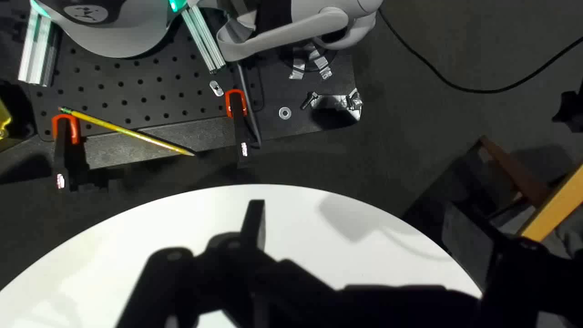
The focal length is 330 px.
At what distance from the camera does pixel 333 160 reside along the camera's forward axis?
1.265m

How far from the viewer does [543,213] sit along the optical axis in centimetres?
80.5

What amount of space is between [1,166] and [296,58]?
17.69 inches

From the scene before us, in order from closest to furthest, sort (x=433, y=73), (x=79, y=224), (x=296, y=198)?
(x=296, y=198)
(x=79, y=224)
(x=433, y=73)

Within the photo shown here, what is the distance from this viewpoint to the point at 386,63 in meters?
1.264

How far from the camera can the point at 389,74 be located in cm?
126.9

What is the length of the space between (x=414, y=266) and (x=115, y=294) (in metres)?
0.472

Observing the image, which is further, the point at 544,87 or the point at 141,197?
the point at 544,87

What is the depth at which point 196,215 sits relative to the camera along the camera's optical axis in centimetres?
50.4

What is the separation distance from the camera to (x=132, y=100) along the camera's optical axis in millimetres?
475

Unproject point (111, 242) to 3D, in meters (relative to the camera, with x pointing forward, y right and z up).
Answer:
(0.487, -0.264, -0.110)

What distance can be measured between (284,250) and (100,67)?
37.8 cm

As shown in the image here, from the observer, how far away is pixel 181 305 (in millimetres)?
91

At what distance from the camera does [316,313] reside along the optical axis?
0.078 metres

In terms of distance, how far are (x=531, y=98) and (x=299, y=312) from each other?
1636 mm

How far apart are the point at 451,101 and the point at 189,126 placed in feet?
3.746

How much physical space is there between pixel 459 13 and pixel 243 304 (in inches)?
58.35

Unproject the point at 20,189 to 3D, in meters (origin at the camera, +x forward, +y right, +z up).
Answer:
(1.055, -0.858, -0.073)

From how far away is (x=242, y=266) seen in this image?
4.08 inches

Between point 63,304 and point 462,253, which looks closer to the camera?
point 462,253

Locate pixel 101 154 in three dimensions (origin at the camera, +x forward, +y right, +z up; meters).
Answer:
(0.476, -0.272, 0.018)

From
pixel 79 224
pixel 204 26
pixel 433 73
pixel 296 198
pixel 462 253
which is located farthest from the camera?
pixel 433 73

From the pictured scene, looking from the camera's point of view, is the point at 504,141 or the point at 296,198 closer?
the point at 296,198
